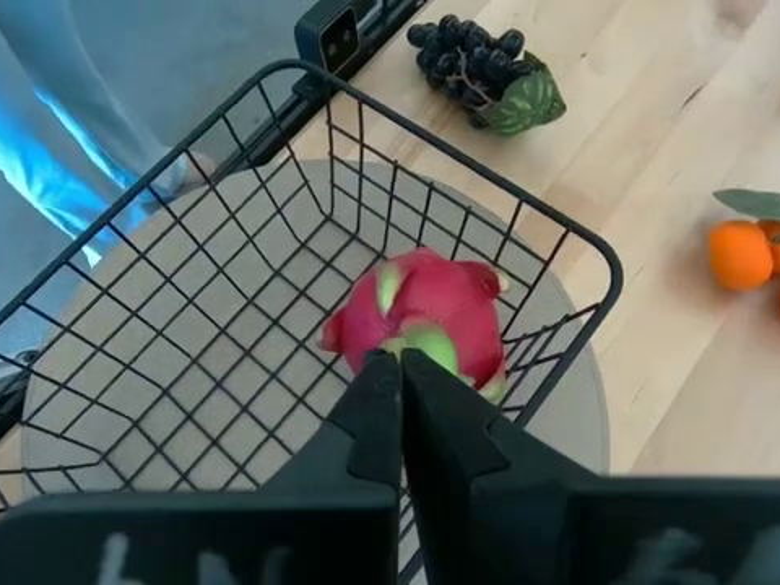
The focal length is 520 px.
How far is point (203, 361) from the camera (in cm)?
36.2
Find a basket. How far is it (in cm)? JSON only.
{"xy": [192, 350], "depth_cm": 36.5}
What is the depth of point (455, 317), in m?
0.249
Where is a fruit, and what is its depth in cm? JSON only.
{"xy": [738, 242], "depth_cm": 31.9}
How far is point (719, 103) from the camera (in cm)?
39.7
